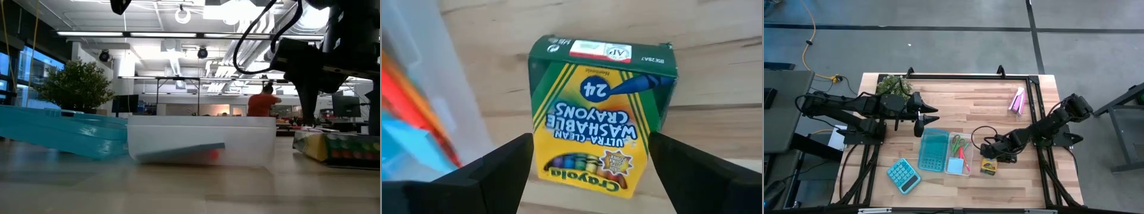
wrist cam says up or down from the tool axis for the yellow-green crayon box at [597, 113]?

up

